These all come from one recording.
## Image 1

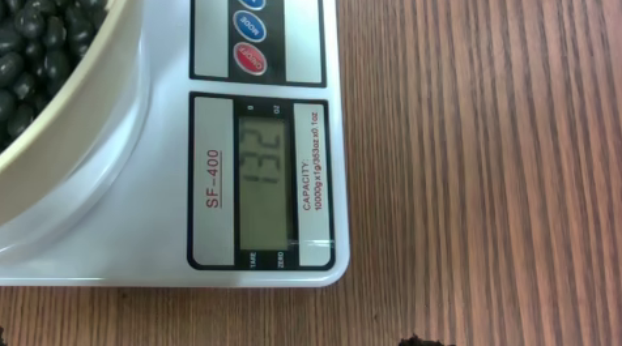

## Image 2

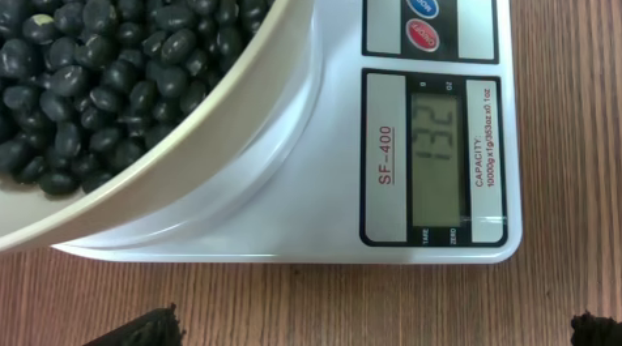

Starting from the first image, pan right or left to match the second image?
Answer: Left.
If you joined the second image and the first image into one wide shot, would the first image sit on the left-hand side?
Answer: No.
